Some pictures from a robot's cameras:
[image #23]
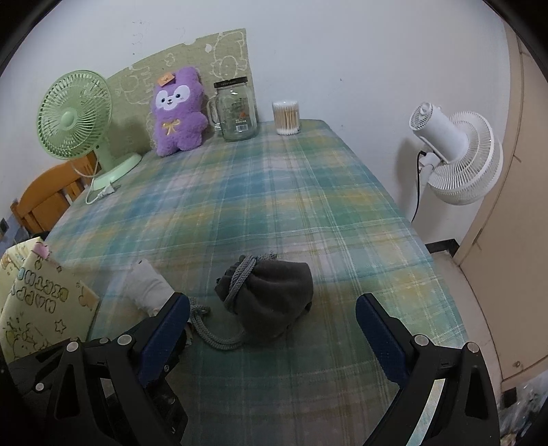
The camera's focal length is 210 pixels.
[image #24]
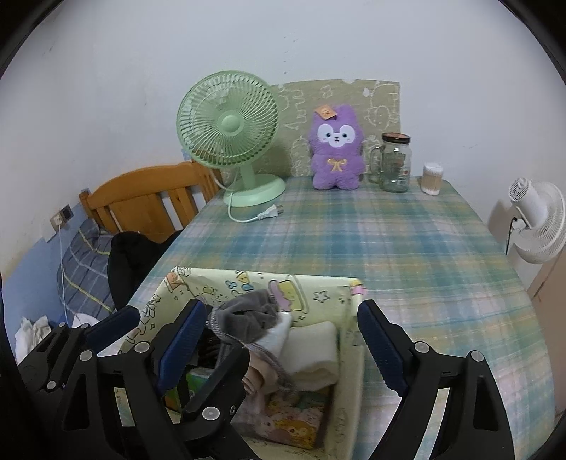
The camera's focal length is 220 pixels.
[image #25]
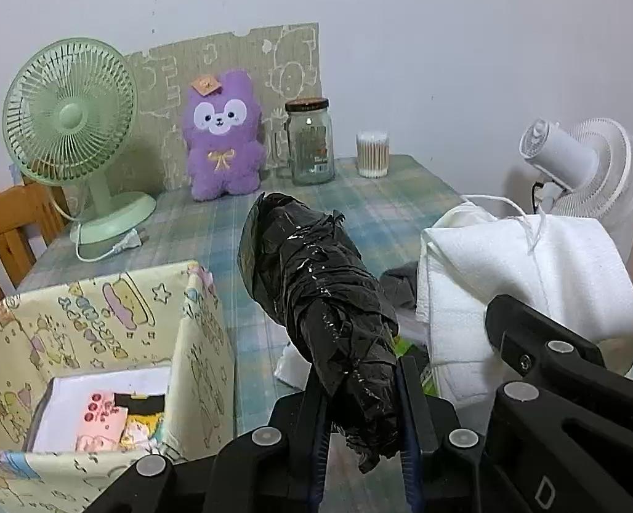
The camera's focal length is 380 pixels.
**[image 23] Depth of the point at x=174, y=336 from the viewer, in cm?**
~8.6 centimetres

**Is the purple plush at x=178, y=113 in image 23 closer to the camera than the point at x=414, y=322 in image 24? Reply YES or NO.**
NO

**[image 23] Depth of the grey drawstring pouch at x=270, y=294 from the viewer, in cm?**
~12.0 centimetres

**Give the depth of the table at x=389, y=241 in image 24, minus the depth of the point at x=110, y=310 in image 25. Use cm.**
9.2 centimetres

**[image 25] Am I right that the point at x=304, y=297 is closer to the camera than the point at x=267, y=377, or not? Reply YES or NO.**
YES

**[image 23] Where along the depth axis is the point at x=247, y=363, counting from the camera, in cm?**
~12.1 centimetres

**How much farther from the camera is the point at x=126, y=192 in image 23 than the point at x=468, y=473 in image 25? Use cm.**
27.2 centimetres

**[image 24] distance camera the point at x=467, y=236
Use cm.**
~31.2 centimetres

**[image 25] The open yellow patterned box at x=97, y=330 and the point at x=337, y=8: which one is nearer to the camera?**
the open yellow patterned box at x=97, y=330

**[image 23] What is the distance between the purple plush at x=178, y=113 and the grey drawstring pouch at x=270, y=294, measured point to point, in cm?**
~45.0 centimetres

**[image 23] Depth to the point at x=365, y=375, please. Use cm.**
~10.3 centimetres

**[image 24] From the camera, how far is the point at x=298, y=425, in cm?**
~13.3 centimetres

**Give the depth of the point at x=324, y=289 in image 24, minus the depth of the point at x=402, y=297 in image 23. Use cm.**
4.4 centimetres

